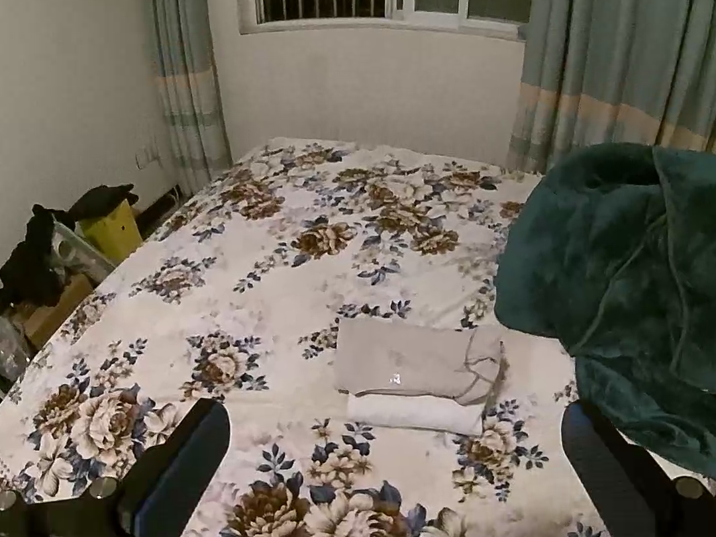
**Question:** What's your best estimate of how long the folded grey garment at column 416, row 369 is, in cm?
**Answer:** Approx. 28.8 cm.

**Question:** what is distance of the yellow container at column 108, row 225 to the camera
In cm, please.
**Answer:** Approx. 148.8 cm.

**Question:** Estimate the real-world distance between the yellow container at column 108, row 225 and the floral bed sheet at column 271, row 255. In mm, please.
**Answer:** Approx. 1064 mm.

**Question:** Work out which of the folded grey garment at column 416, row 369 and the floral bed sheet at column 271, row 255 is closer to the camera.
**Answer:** The folded grey garment.

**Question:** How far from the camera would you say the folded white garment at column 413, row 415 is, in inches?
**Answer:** Approx. 26.1 in.

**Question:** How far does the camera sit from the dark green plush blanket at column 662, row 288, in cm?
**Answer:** Approx. 74.9 cm.

